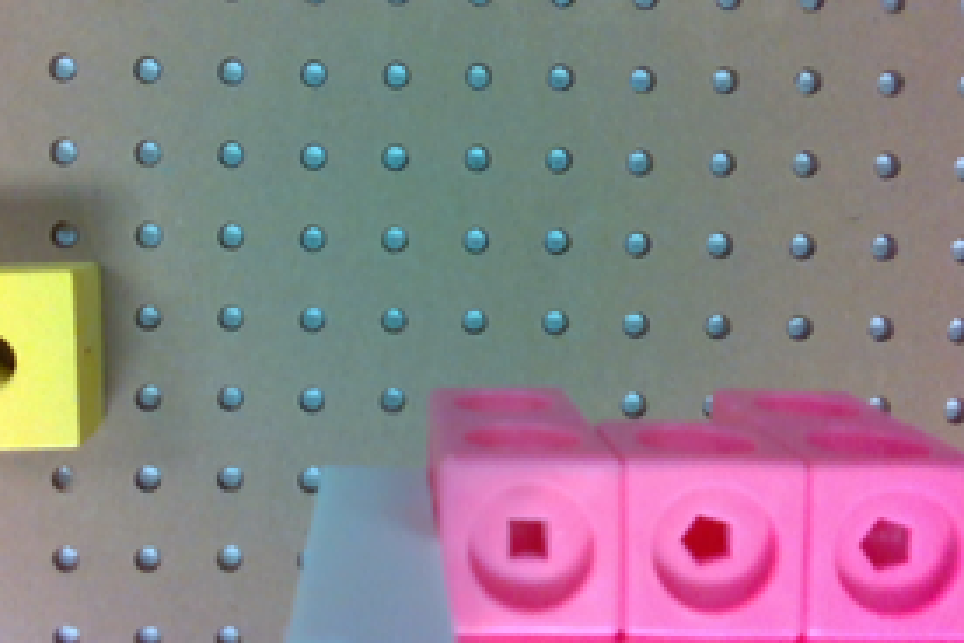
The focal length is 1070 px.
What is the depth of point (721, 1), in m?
0.333
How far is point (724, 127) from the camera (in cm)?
33.4
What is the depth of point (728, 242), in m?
0.336
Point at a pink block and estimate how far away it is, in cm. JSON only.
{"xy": [714, 494], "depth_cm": 11.3}
